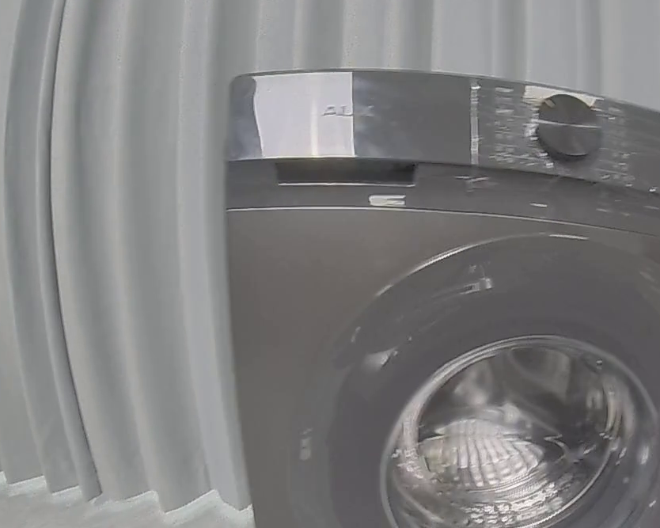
Quick one: depth of the spot at (289,238)?
Options: 77.5 cm | 322.7 cm | 38.0 cm | 158.1 cm
38.0 cm
Is it the spot at (311,182) or the spot at (44,223) that's closer to the camera?
Options: the spot at (44,223) | the spot at (311,182)
the spot at (311,182)
Camera-to-spot at (588,287) range?
Options: 30.8 cm | 49.7 cm | 80.1 cm
30.8 cm
Please tell me the depth of the spot at (180,58) as seen from the camera.
Options: 60.1 cm | 148.9 cm | 38.2 cm | 94.6 cm
94.6 cm
Let me know the depth of the spot at (200,261).
Options: 94.8 cm | 166.1 cm
94.8 cm
What distance is the spot at (373,33) from the camera at?
Options: 87.4 cm | 44.7 cm
87.4 cm
